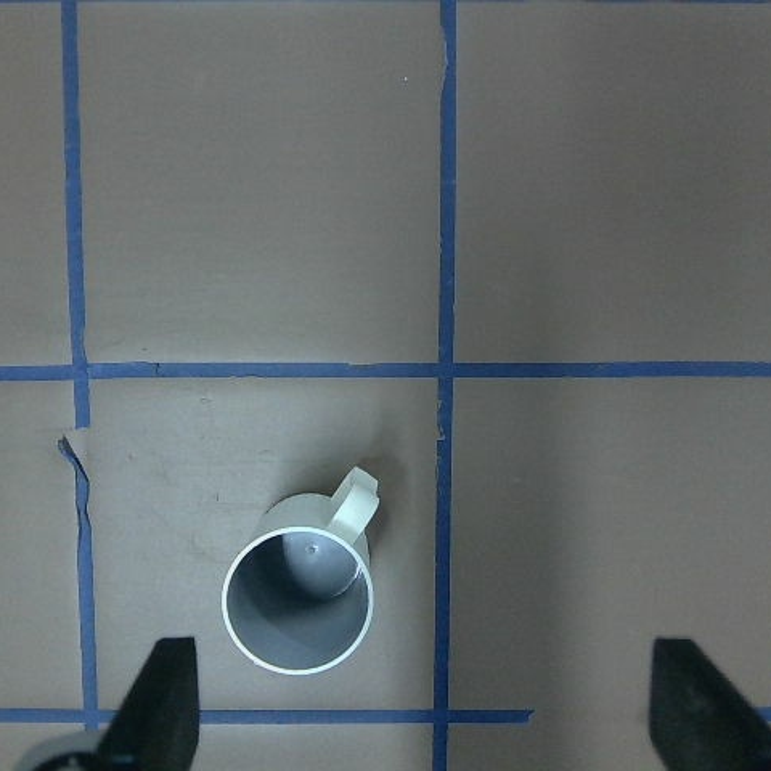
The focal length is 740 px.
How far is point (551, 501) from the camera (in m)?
0.498
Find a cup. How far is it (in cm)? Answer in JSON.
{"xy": [297, 595], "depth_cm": 49.8}
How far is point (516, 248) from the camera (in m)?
0.482
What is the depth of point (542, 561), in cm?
50.2
